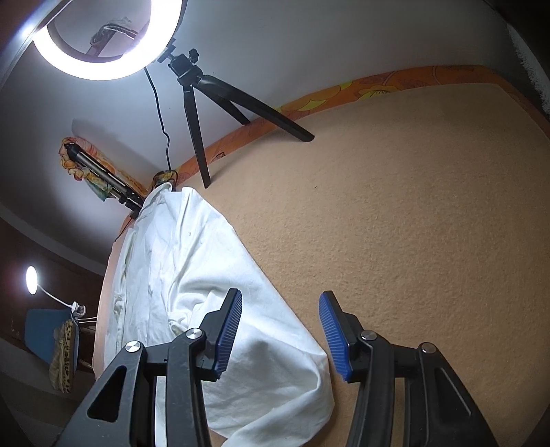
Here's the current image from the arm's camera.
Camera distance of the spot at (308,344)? ~13.2 centimetres
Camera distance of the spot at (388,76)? ~21.8 centimetres
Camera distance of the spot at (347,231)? ~16.4 centimetres
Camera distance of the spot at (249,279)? ~18.5 centimetres
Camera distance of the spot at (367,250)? ~14.8 centimetres
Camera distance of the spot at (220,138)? ~39.1 centimetres
